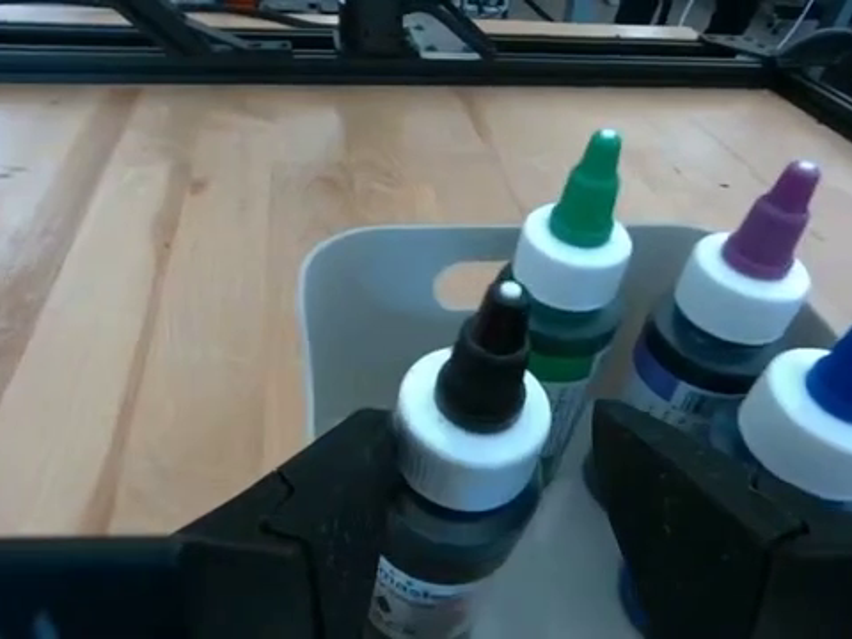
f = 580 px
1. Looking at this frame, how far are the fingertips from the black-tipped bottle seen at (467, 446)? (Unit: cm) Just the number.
1.8
